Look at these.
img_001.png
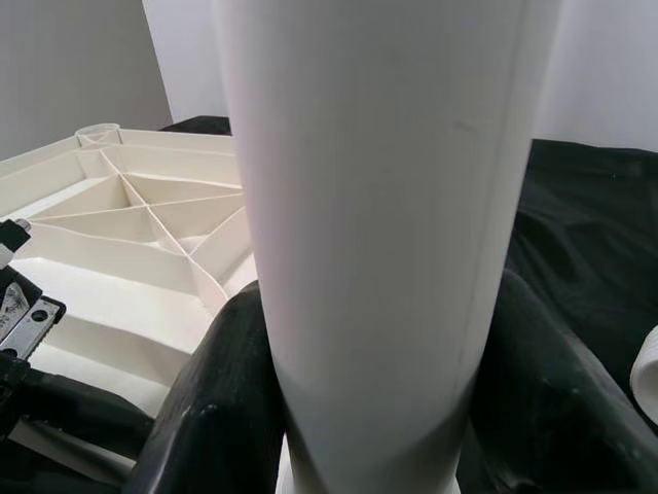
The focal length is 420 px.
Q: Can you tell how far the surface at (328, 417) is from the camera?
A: ~60 millimeters
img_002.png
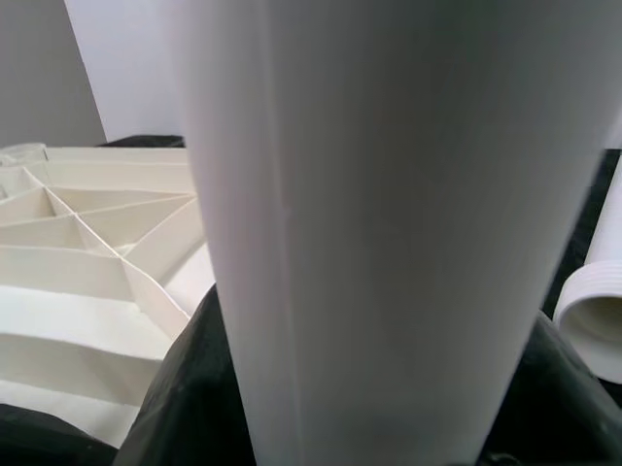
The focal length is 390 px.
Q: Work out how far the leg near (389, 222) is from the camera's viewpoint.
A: ~49 millimeters
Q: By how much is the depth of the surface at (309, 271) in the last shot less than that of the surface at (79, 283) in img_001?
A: 246 millimeters
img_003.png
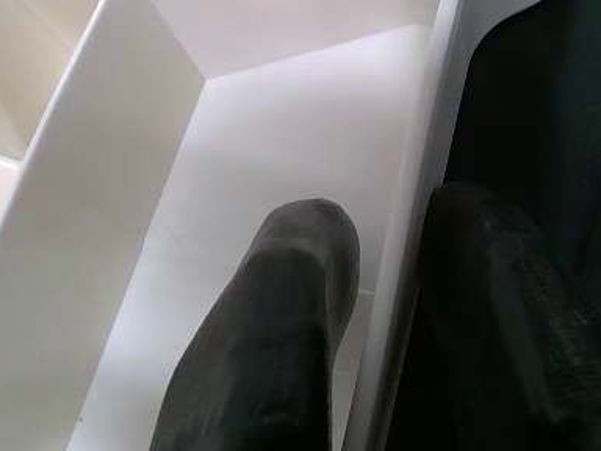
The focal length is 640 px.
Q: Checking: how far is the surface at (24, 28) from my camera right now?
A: ~146 millimeters
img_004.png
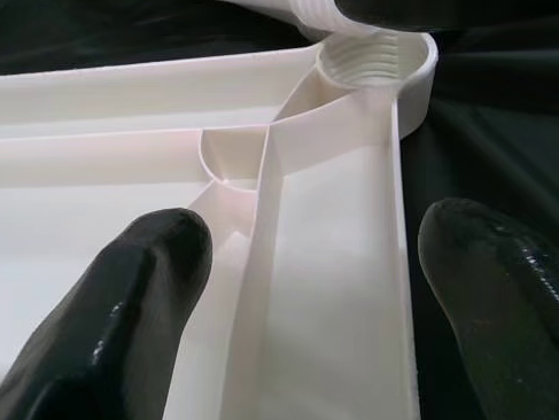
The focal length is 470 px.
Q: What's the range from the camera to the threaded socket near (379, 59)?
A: ~231 millimeters
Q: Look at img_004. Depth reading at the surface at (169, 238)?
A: ~84 millimeters
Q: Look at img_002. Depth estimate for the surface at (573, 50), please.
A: ~42 millimeters
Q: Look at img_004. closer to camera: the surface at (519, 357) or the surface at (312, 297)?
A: The surface at (519, 357)
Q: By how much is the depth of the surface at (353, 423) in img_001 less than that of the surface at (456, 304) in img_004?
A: 29 millimeters
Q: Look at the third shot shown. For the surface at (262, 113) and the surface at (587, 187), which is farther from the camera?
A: The surface at (262, 113)
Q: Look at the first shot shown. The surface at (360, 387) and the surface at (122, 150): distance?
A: ~505 millimeters
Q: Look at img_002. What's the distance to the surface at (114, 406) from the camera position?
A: ~200 millimeters
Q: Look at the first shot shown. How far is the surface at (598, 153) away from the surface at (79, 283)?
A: ~573 millimeters
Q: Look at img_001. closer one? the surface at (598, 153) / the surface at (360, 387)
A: The surface at (360, 387)
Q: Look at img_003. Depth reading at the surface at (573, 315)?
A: ~62 millimeters
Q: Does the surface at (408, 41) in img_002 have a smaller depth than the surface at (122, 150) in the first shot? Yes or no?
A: Yes
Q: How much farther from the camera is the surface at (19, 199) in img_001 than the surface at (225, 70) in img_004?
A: 174 millimeters
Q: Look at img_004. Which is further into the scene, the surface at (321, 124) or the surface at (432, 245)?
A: The surface at (321, 124)
